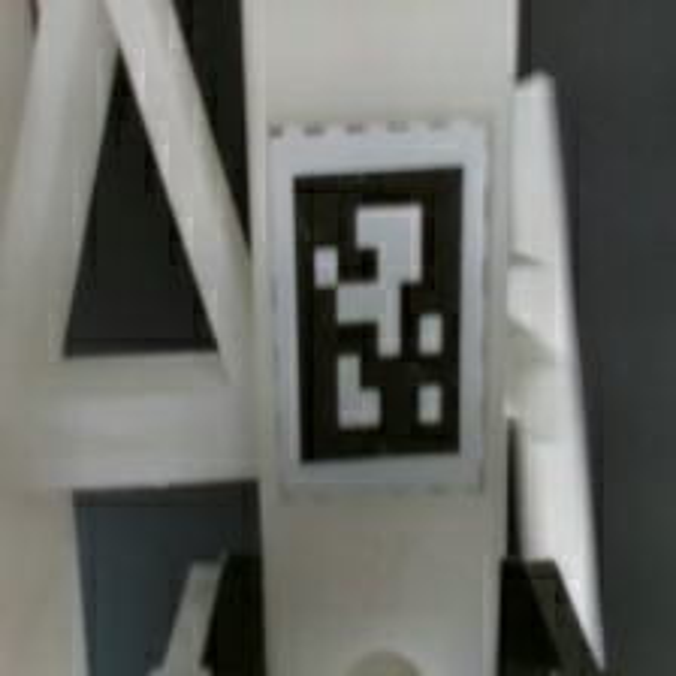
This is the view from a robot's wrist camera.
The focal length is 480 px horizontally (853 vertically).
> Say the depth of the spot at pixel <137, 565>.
25.5 cm
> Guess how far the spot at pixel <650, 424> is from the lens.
24.0 cm
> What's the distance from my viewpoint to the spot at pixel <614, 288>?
23.3 cm
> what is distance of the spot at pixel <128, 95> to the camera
22.8 cm
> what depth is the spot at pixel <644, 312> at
23.4 cm
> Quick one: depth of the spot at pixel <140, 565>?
25.5 cm
